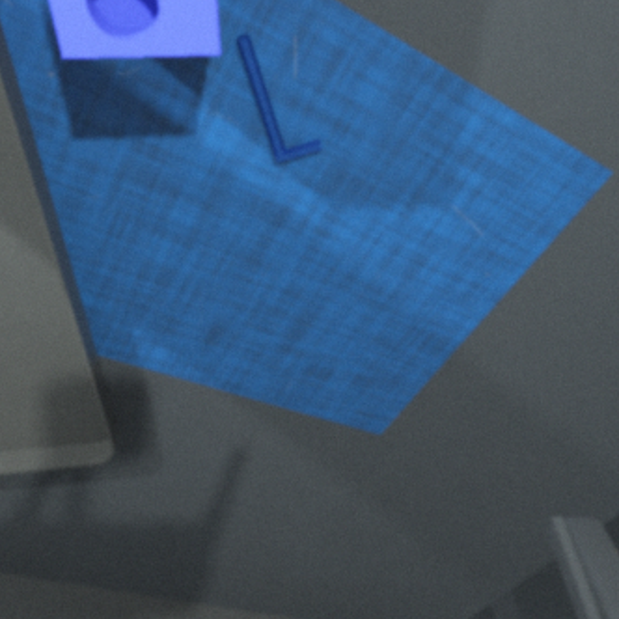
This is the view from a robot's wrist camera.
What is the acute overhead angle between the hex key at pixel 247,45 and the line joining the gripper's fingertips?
about 75°
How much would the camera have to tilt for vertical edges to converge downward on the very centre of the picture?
about 39°
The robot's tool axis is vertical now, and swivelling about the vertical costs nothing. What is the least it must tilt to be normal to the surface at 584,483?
about 0°
